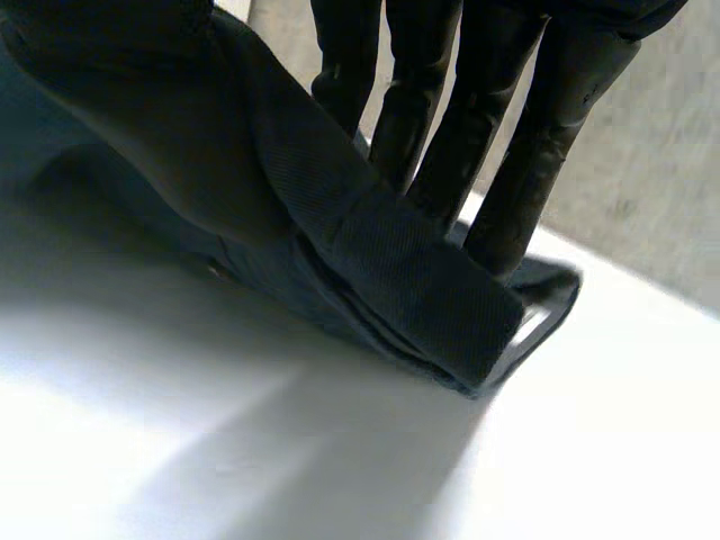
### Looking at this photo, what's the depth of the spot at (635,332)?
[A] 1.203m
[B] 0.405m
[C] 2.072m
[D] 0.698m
B

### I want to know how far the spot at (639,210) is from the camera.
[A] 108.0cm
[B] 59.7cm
B

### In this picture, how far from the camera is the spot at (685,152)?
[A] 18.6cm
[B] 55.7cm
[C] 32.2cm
B

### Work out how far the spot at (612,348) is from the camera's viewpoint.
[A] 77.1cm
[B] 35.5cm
B

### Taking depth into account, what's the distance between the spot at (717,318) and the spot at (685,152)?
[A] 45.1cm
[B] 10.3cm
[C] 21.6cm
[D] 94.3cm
C

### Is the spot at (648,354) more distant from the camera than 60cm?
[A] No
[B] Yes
A

